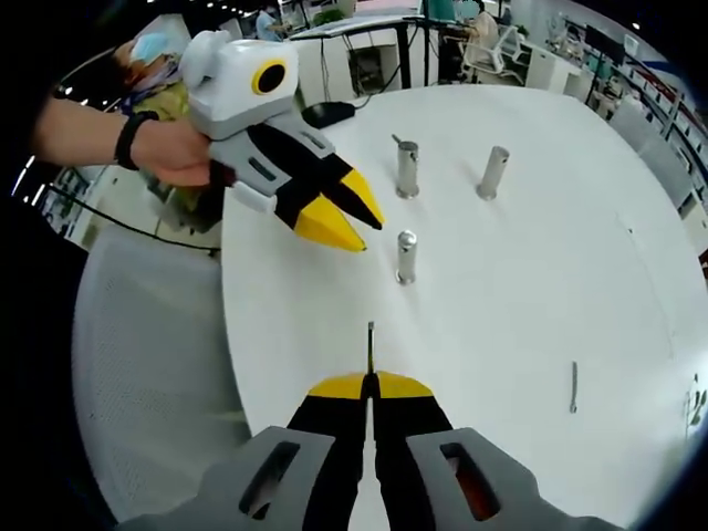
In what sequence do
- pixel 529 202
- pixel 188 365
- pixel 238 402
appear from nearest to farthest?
1. pixel 188 365
2. pixel 238 402
3. pixel 529 202

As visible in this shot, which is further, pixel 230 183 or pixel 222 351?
pixel 222 351

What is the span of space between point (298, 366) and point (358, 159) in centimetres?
25.7

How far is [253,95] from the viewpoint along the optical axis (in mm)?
106

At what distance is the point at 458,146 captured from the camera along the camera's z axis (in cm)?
28.3

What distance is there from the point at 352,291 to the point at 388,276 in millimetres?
36

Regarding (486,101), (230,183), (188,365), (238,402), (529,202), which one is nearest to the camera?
(230,183)

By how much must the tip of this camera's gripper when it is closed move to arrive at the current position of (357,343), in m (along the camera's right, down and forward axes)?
(-0.011, -0.001, 0.063)

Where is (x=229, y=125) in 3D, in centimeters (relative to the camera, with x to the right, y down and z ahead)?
(-8.9, -9.4, 11.2)

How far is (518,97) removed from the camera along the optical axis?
370 millimetres

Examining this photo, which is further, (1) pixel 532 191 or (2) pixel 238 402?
(1) pixel 532 191

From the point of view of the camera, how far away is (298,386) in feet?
0.579

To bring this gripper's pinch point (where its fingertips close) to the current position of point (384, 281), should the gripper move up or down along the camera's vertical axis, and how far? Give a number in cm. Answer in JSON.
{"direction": "up", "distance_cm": 5.2}

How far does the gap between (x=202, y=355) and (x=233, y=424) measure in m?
0.077

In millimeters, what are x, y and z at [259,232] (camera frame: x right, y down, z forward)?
(-125, -44, 254)

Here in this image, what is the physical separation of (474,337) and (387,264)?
0.102 metres

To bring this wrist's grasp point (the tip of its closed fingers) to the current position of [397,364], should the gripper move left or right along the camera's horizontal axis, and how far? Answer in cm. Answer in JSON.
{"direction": "right", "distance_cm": 2.2}

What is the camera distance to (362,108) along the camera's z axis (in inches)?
14.12

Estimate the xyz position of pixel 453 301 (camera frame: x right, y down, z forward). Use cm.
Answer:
(7.6, 2.7, 19.3)

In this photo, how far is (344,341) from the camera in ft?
0.625

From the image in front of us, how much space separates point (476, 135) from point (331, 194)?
0.283 m

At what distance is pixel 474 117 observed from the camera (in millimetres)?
319

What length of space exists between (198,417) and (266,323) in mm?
122

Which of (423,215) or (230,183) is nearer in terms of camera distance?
(230,183)

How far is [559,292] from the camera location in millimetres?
179

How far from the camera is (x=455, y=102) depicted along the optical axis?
350 mm

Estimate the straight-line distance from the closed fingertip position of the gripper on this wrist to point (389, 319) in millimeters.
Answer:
73
